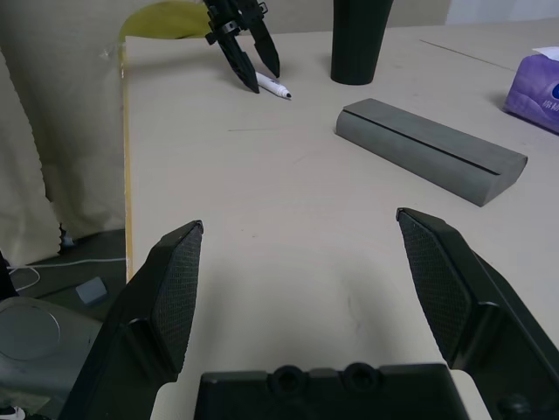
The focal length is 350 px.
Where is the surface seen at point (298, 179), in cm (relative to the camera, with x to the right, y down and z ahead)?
(1.9, -2.4, 28.4)

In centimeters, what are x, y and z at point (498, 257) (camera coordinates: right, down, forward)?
(14.2, 3.1, 21.6)

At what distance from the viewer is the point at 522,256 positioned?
0.710 ft

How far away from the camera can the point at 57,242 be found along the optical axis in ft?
3.904

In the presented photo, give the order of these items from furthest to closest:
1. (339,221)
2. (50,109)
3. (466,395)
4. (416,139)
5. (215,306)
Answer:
(50,109) > (416,139) > (339,221) > (215,306) > (466,395)

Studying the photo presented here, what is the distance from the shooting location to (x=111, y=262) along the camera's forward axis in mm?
1206

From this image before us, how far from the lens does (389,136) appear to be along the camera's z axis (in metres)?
0.308

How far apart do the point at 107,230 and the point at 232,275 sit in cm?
129.3

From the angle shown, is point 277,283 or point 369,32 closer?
point 277,283

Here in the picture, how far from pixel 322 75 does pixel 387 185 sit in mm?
299

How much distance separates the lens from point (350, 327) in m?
0.171

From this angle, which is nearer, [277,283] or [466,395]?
[466,395]

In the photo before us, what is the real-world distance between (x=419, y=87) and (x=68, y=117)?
104.3cm

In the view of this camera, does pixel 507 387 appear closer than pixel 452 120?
Yes

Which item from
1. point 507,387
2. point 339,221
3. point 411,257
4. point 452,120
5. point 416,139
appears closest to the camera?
point 507,387

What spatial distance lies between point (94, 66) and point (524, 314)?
3.908 ft

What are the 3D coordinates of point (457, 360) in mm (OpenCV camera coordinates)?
(46, 39, 87)

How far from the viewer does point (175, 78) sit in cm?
49.4

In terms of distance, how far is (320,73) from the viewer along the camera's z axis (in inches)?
20.66

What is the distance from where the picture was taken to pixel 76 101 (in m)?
1.044

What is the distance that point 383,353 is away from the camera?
6.30 inches

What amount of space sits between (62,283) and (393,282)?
4.011 ft

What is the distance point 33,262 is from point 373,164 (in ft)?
4.261
